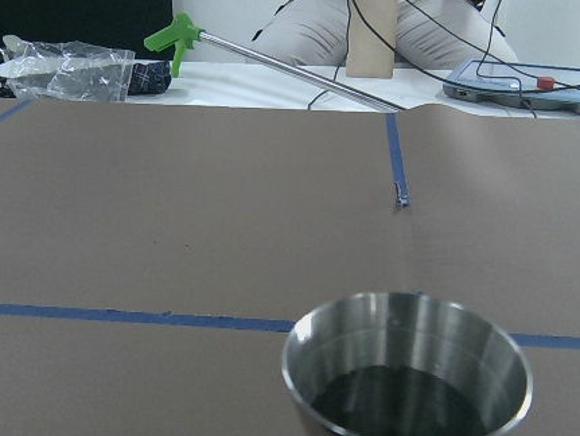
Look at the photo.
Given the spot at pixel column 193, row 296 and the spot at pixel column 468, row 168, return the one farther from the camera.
The spot at pixel column 468, row 168.
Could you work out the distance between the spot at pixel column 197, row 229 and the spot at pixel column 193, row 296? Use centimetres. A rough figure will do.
Approximately 9 cm.
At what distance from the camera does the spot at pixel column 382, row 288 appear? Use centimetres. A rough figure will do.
Approximately 36 cm.
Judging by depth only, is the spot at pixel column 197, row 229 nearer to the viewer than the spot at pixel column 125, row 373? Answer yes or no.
No.
